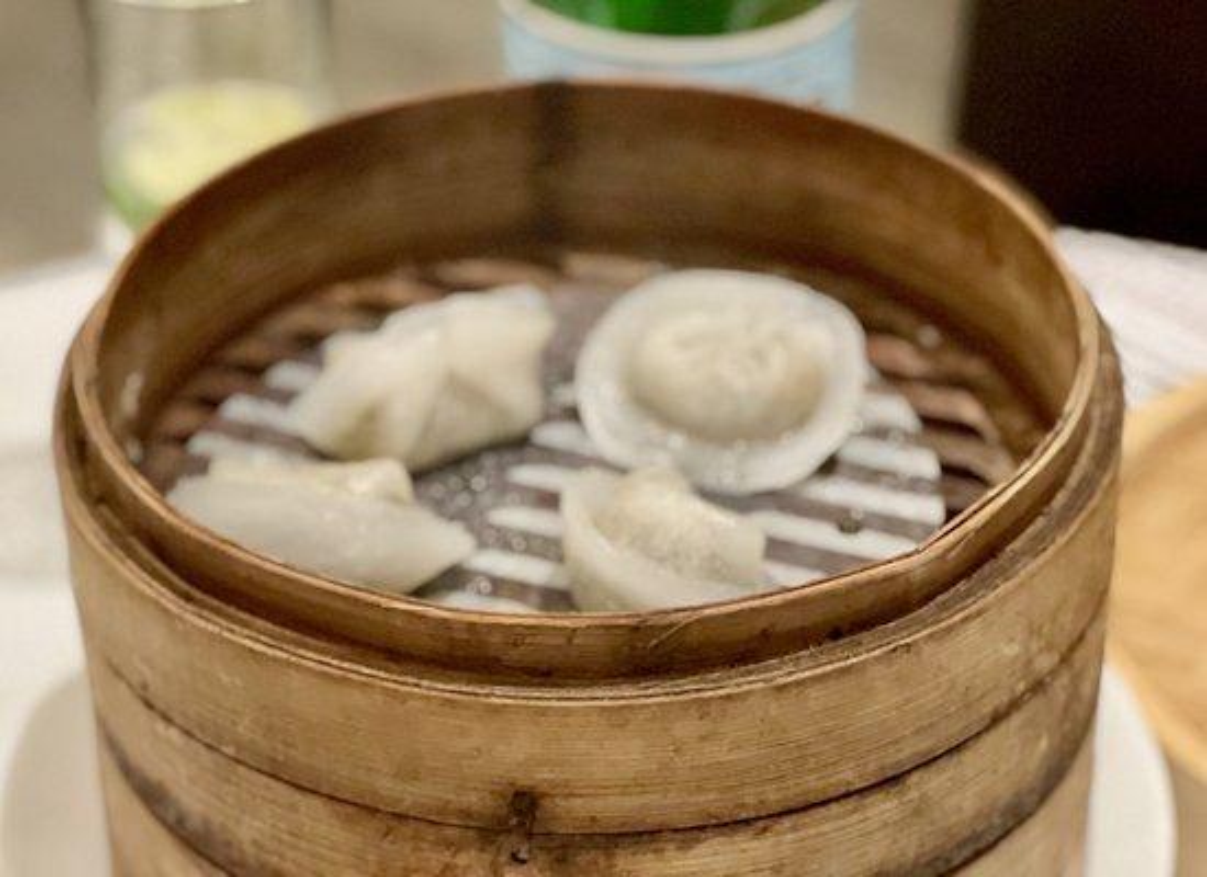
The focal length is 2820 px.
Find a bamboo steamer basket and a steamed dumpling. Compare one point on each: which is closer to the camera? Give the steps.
Bamboo steamer basket: pixel (593, 698), depth ≈ 43.4 cm
Steamed dumpling: pixel (328, 518), depth ≈ 51.7 cm
Compare the depths: 43.4 < 51.7
Closer to the camera: bamboo steamer basket
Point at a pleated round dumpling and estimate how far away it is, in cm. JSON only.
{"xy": [723, 378], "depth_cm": 56.7}
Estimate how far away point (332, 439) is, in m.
0.566
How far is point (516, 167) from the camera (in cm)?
60.9
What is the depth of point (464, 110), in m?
0.597
